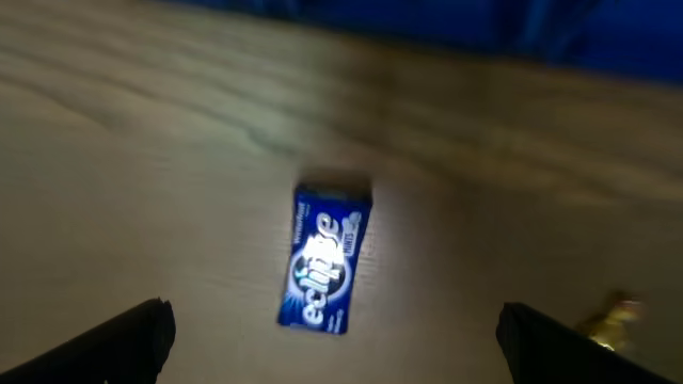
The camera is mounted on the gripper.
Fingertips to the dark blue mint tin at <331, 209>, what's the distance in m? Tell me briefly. Distance is 0.070 m.
